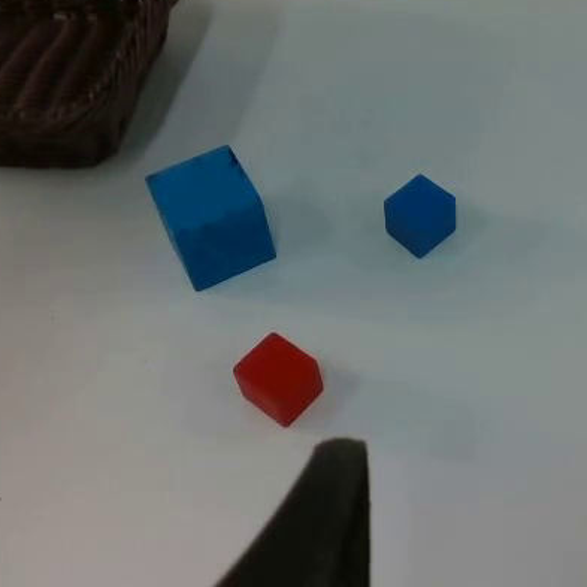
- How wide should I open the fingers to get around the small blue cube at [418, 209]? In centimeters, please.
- Probably around 4 cm.
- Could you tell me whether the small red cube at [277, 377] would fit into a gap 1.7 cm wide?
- no
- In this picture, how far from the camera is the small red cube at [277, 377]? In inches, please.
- Close to 17 in.
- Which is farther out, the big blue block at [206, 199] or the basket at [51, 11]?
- The basket is more distant.
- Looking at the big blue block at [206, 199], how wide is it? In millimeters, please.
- Something like 49 mm.
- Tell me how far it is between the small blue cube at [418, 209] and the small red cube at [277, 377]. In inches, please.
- Estimated: 5 in.
